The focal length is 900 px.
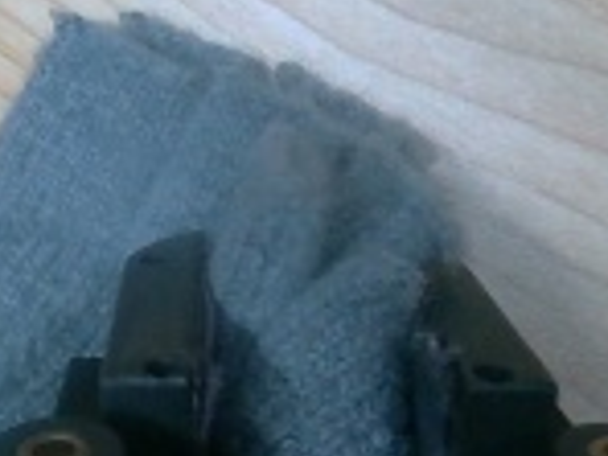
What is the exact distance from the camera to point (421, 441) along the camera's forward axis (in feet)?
0.270

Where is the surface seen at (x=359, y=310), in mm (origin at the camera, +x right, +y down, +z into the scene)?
(5, 8, 87)

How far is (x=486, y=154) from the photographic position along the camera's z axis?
124mm

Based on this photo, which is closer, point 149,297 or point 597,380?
point 149,297

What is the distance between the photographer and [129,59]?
0.352 ft

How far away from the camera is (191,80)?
0.106 m

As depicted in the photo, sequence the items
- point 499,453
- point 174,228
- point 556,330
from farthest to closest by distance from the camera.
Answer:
1. point 556,330
2. point 174,228
3. point 499,453

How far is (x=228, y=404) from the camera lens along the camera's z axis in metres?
0.085

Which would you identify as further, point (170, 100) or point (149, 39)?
point (149, 39)

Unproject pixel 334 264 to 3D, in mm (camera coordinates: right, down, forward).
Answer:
(3, 4, 91)

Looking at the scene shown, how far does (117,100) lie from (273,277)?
1.18 inches

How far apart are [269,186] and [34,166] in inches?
1.09

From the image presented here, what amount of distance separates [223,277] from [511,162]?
0.050 m

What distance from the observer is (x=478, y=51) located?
129 mm

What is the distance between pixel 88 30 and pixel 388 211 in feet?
0.161

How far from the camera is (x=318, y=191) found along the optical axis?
0.095 m

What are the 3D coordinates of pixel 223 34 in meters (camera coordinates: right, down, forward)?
(-0.012, -0.029, 0.134)

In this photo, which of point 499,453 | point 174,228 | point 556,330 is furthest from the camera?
point 556,330

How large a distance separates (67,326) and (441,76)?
0.212 feet

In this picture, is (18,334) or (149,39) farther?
(149,39)

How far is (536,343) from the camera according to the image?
0.115 meters

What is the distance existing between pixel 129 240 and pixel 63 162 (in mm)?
13

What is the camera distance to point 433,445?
0.079 meters
